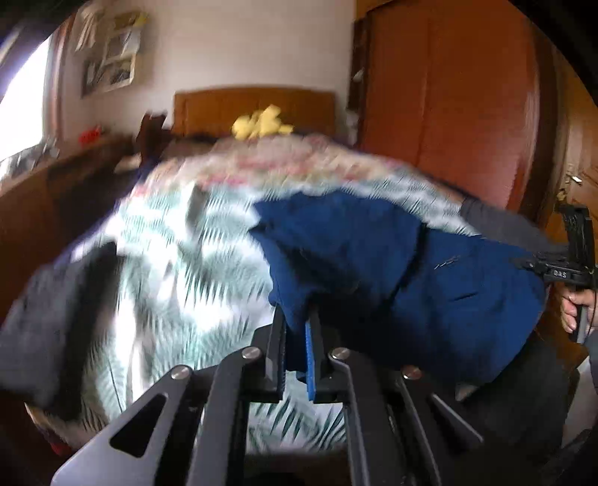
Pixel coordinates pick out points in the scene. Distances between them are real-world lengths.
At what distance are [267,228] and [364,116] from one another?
5.626 ft

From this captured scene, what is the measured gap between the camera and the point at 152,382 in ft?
0.61

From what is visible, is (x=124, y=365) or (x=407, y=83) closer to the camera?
(x=124, y=365)

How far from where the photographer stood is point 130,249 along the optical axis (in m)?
0.41

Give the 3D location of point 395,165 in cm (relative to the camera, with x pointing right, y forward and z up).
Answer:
(49.1, 101.6, 41.3)

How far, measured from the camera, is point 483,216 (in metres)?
0.50

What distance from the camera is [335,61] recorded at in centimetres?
166.7

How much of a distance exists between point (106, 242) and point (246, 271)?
0.30 m

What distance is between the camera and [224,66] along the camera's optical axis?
1.46 m

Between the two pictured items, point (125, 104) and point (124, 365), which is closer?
point (124, 365)

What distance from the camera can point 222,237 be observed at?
485 millimetres

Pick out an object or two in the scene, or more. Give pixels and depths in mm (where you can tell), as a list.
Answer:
- wooden wardrobe (467,105): 729 mm
- palm-leaf bedspread (179,269): 361 mm
- dark blue jacket (374,254): 390 mm
- dark garment (56,310)
- wooden headboard (254,108): 1683 mm

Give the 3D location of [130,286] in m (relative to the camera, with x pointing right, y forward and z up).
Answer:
(-0.267, 0.297, -0.060)

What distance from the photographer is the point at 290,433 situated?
0.17 meters

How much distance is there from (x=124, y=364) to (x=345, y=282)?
328 mm

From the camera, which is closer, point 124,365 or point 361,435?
point 361,435

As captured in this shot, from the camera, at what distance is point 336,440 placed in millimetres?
169

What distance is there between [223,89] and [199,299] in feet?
6.40
